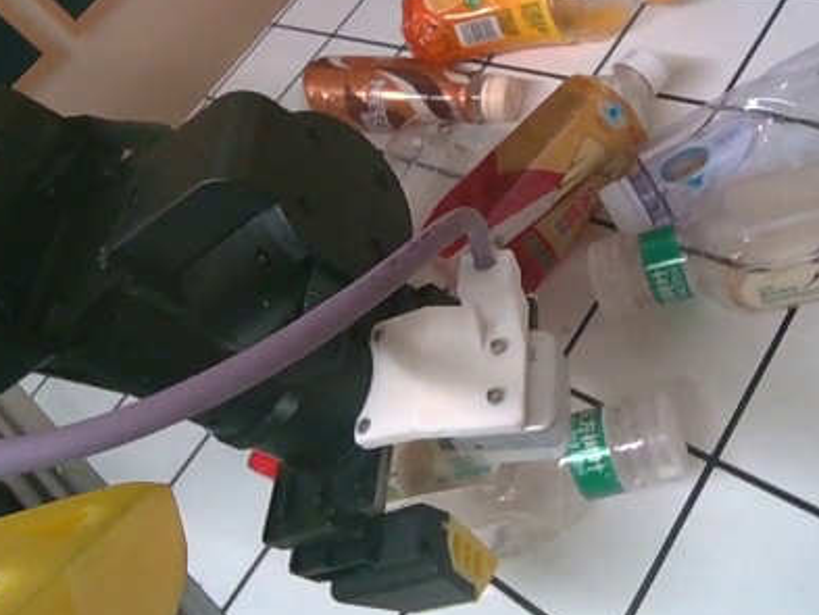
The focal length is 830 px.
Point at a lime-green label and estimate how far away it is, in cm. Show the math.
Position in the image: (586, 459)
Endpoints: (576, 412), (599, 497)
Apparent size = sqrt((599 - 576)^2 + (497 - 412)^2) = 88 px
True size: about 3.7 cm
Distance = focal length * true size / apparent size = 830 * 3.7 / 88 = 34.9 cm
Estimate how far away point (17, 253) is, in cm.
21.9
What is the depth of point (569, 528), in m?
0.393
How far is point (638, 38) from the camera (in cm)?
57.6
